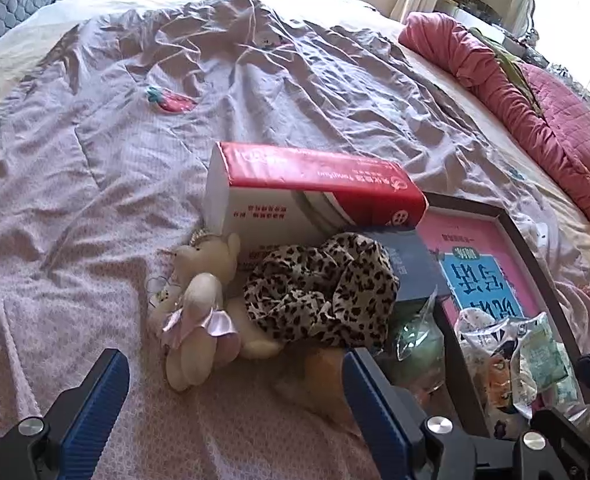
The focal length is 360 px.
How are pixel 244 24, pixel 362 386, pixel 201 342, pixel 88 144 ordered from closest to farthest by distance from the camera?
pixel 362 386 → pixel 201 342 → pixel 88 144 → pixel 244 24

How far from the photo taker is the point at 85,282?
0.228m

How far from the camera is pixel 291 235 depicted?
0.273 m

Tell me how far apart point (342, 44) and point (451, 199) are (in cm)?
57.1

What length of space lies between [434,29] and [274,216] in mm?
1175

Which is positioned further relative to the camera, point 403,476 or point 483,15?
point 483,15

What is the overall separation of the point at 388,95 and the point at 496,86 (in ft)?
1.858

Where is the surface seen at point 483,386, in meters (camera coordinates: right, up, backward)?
(0.157, -0.112, -0.242)

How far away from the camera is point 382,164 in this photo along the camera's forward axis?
1.053 ft

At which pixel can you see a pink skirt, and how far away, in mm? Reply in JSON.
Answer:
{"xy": [220, 323], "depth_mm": 196}

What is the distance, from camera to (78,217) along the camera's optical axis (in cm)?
26.2

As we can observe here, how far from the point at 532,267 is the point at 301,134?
1.181 feet

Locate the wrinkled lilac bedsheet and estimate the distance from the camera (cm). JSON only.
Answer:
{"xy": [103, 178], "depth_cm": 30.3}

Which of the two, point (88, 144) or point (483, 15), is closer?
point (88, 144)

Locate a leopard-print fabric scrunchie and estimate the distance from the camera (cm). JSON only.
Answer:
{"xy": [320, 297], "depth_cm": 23.0}

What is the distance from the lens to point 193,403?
0.197 metres

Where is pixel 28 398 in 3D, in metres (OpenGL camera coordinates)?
(-0.159, -0.097, -0.156)

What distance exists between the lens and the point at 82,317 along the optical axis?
0.206 m

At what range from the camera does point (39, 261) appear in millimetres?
227

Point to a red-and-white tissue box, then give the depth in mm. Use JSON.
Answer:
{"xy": [312, 193], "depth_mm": 258}

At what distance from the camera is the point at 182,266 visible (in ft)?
0.744
